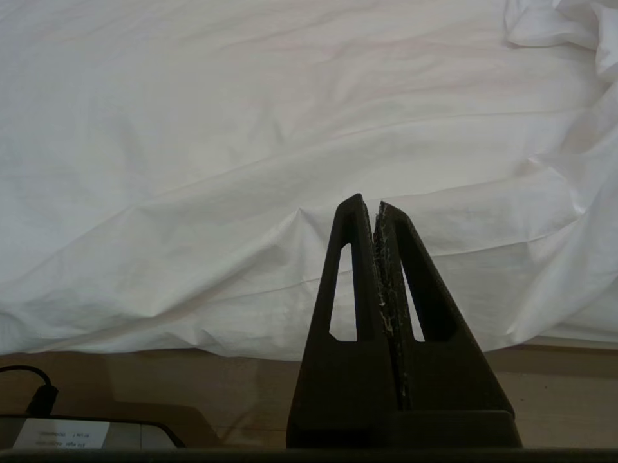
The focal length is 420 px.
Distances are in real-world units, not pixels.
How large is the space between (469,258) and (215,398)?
2.193 feet

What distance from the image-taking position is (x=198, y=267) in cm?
29.3

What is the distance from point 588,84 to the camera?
304 millimetres

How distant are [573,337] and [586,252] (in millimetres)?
268

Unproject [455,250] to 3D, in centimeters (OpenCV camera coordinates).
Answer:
(8.9, 1.2, 24.6)

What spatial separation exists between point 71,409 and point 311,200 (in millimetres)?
741

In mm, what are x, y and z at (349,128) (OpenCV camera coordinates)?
(30, -77, 308)

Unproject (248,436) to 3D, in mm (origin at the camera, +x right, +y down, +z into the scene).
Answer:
(-105, 363, 740)

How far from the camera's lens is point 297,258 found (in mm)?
298

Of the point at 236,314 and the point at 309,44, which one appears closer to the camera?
the point at 236,314

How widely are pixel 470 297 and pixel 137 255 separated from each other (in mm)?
219

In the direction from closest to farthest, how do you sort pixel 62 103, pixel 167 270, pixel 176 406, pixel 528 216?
1. pixel 528 216
2. pixel 167 270
3. pixel 62 103
4. pixel 176 406

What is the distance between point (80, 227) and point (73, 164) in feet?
0.16

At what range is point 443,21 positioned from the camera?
1.257ft

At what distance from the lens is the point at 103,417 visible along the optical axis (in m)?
0.78

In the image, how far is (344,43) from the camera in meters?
0.36

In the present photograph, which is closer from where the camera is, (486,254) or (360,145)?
(486,254)

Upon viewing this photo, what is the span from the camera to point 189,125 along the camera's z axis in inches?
12.95

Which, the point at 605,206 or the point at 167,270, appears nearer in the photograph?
the point at 605,206

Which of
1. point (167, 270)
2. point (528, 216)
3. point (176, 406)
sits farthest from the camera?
point (176, 406)

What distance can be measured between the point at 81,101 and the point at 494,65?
33.5cm

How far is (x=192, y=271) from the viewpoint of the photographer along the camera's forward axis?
29.2 centimetres

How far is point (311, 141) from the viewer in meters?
0.31
